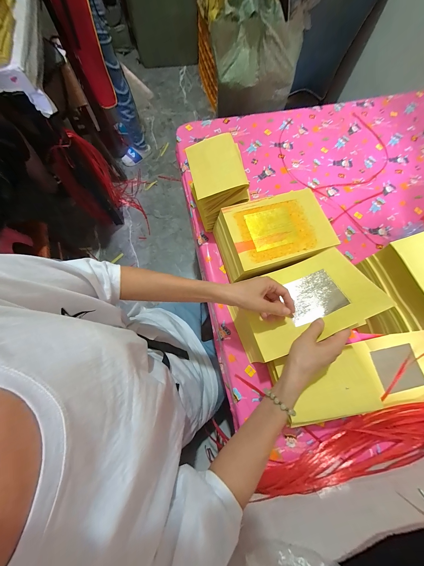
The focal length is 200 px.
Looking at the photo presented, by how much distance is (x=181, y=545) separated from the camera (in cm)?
21.4

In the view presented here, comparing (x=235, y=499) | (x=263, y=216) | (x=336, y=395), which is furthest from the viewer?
(x=263, y=216)

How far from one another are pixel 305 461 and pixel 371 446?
14.1 cm

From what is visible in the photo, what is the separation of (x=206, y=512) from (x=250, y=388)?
0.214 metres

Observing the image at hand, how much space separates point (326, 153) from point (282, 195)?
0.333m

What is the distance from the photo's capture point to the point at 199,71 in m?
1.638

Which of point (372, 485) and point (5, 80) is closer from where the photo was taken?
point (372, 485)

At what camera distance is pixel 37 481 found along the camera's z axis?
13.4 cm

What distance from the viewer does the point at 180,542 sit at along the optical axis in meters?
0.214

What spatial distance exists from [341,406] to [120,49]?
287.0 centimetres

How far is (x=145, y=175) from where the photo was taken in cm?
146.8

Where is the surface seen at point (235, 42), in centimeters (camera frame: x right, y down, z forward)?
(7.1, -72.5, 59.8)

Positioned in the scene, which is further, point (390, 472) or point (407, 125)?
point (407, 125)

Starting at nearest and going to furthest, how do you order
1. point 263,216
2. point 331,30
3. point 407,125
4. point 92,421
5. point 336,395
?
point 92,421 < point 336,395 < point 263,216 < point 407,125 < point 331,30

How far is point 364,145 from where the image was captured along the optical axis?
0.639 meters

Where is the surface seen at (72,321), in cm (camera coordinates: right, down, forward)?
(-17.0, 4.7, 24.1)

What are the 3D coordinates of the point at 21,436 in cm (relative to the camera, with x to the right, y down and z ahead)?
(-13.0, 10.4, 13.5)

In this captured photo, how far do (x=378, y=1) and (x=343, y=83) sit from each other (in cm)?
25.6

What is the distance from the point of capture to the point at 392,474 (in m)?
0.379

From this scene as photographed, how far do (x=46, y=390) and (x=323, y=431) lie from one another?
48.9 cm

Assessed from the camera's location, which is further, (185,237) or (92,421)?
(185,237)

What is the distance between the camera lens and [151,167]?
1491mm

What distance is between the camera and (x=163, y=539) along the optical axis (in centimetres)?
21.1
